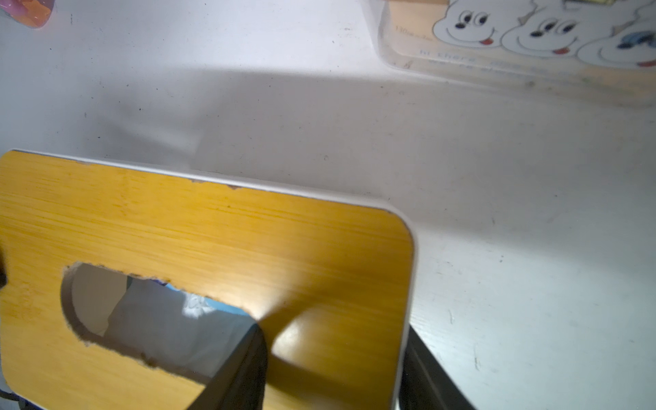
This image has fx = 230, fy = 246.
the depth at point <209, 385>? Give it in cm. That's 6.3 centimetres.
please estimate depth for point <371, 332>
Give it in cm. Somewhere near 8.2 centimetres.
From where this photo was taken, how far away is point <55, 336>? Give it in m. Close to 0.112 metres.
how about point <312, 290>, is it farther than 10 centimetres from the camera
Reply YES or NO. NO.
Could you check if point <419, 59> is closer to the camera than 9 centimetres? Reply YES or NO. NO.
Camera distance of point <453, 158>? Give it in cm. 15.4 centimetres.
